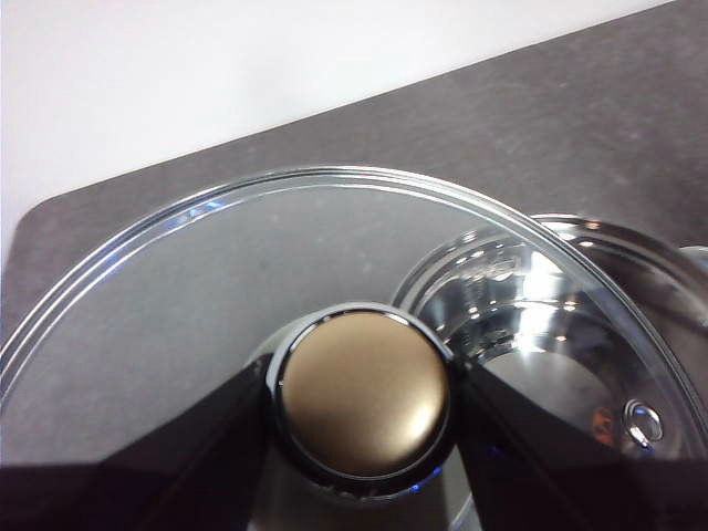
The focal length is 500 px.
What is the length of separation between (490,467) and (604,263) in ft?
1.08

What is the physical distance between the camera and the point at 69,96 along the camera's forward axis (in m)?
0.68

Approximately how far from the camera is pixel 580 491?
0.07 metres

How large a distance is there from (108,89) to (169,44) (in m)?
0.10

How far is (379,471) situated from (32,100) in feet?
2.51

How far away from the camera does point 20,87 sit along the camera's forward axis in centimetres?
65.2

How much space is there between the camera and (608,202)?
1.913 ft

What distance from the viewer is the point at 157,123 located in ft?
2.40

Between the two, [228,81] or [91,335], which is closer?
[91,335]

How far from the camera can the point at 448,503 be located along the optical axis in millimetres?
145

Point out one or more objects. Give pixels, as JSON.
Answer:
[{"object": "glass lid", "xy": [198, 288]}]

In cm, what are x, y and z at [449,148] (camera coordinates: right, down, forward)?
(12.1, -16.3, 69.9)

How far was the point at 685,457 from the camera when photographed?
163mm

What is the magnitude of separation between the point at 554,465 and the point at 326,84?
0.75m

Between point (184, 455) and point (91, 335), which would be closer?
point (184, 455)

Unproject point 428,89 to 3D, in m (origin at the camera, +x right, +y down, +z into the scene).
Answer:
(0.106, -0.284, 0.806)

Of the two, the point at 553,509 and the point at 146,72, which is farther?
the point at 146,72

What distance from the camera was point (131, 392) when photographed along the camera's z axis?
0.51m
